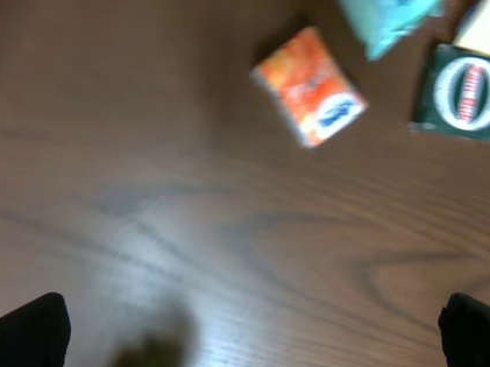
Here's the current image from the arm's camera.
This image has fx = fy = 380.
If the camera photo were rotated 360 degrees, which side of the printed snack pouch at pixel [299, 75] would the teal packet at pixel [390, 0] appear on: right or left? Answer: Right
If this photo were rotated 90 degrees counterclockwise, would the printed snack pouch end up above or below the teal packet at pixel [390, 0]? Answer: Below
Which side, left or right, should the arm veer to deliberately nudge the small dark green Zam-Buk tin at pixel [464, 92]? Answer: Right
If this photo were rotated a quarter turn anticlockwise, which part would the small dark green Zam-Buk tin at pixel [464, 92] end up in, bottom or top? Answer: Top
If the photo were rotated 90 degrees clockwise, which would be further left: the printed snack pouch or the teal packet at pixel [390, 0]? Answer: The printed snack pouch
